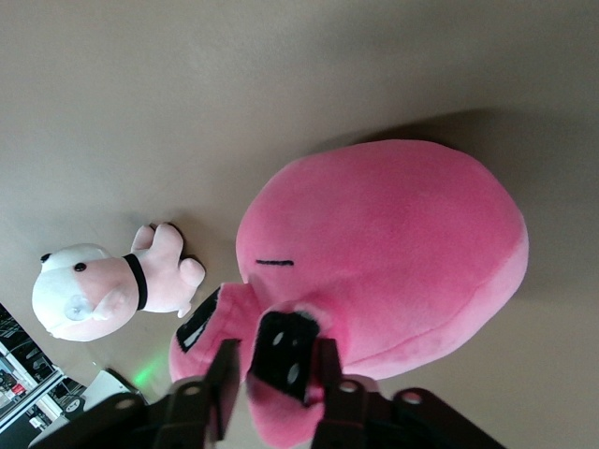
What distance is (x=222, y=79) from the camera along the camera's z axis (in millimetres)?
319

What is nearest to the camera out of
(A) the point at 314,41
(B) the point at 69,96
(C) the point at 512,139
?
(C) the point at 512,139

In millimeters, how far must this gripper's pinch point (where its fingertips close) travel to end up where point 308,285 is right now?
36

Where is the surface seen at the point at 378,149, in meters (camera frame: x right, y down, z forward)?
(0.047, -0.048, 0.224)

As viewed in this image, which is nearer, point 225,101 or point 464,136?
point 464,136

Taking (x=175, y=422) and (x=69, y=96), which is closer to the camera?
(x=175, y=422)

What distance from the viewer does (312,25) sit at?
0.256 m

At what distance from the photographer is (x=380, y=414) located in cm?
10.8

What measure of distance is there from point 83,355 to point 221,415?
130.3cm

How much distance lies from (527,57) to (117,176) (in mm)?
472

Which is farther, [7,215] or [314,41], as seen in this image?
[7,215]

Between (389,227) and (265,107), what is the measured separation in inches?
7.22

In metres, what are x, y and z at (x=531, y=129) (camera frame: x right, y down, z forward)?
(0.143, -0.060, 0.223)

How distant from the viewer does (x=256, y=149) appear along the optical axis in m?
0.341

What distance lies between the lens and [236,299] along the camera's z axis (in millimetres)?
186

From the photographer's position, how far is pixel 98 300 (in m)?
0.387

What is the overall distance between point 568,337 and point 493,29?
239 millimetres

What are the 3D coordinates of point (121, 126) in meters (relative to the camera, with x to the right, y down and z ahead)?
(-0.214, -0.118, 0.426)

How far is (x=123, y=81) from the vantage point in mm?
384

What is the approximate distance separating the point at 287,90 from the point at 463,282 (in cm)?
20.2

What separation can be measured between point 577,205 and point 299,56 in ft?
0.714

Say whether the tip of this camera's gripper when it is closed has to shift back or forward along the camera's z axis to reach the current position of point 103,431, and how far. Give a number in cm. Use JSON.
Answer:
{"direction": "back", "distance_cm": 6.8}

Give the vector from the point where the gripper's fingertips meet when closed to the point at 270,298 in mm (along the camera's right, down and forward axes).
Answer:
(-5, -23, 19)

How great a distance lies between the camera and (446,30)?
0.218 meters

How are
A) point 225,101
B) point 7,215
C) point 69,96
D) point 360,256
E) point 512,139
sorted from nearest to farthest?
point 360,256, point 512,139, point 225,101, point 69,96, point 7,215

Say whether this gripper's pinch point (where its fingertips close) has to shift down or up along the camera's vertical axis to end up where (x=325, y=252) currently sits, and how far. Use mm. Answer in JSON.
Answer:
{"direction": "up", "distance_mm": 47}

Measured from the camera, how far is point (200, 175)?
40.1 cm
